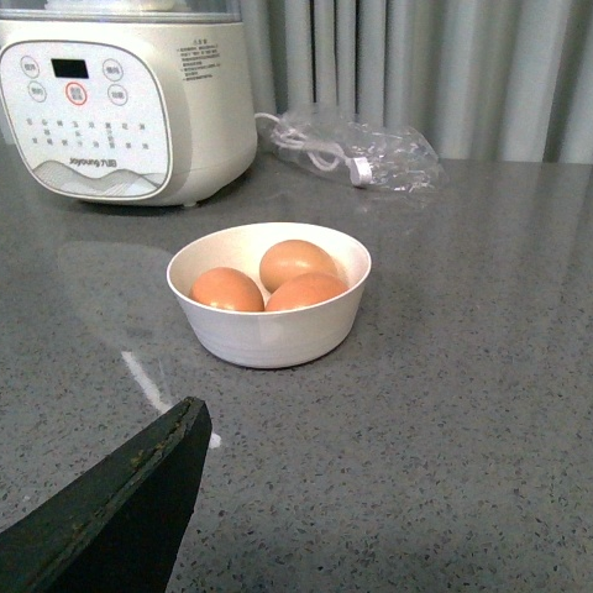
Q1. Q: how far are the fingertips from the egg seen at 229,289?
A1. The separation between the fingertips and the egg seen at 229,289 measures 197 mm.

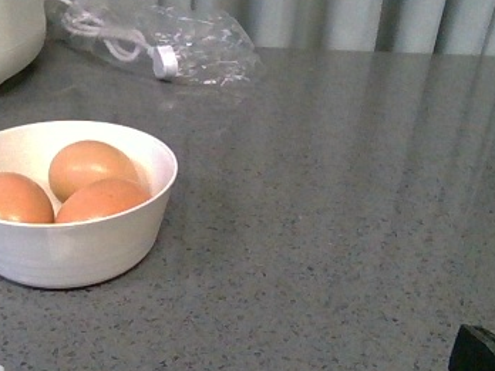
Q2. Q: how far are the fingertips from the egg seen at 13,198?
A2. The separation between the fingertips and the egg seen at 13,198 measures 197 mm.

